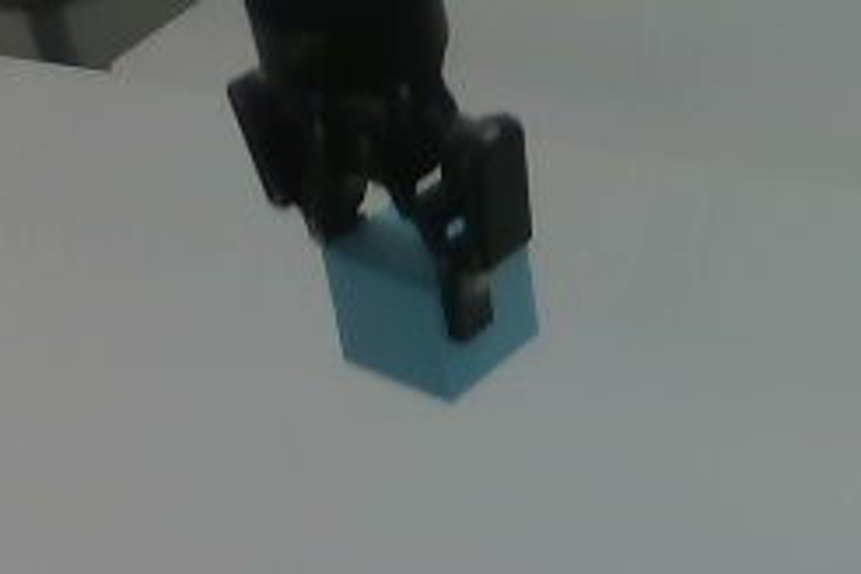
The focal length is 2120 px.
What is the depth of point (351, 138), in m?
0.835
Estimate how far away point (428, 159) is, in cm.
83.7
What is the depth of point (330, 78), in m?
0.803
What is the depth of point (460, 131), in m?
0.819
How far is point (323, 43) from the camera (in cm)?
79.5
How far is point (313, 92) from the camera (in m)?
0.808
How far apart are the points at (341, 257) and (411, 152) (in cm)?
9.1
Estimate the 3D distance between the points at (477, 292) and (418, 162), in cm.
6.2
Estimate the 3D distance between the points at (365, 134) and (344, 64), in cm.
3.8
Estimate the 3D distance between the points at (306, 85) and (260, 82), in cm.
7.8
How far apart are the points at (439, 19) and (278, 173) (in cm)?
11.5
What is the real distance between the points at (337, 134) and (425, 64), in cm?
5.9
